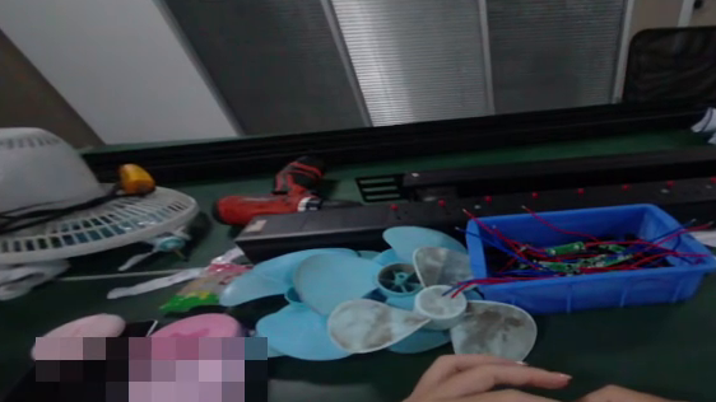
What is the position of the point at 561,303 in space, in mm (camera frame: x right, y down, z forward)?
(162, 112, 292)

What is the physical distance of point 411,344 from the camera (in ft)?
1.044

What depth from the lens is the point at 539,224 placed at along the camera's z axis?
0.374 m

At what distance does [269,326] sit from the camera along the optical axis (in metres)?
0.346

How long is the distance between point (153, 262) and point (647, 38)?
1826 mm

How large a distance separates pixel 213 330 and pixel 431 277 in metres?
0.190

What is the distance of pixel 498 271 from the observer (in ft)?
1.157

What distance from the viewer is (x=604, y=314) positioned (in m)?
0.286

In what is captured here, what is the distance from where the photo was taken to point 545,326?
291 mm

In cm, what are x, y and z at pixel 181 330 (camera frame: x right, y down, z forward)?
(-14.3, 14.8, 38.9)

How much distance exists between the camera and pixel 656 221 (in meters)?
0.331

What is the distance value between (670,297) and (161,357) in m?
0.381

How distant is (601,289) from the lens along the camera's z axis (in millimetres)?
277

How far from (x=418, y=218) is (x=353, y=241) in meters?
0.074

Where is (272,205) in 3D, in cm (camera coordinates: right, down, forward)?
(-9.7, 1.0, 55.6)

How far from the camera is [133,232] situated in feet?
1.853
